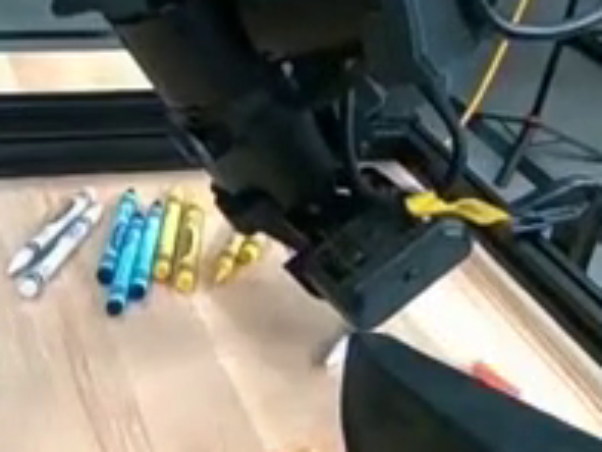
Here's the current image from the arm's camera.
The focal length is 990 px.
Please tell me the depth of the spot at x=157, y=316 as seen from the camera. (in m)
about 0.476 m

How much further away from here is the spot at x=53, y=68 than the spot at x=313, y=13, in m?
about 0.346 m

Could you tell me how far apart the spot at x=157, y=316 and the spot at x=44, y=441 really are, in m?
about 0.101 m

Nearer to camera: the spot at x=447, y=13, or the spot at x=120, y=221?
the spot at x=447, y=13

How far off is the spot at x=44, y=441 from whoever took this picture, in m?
about 0.392 m

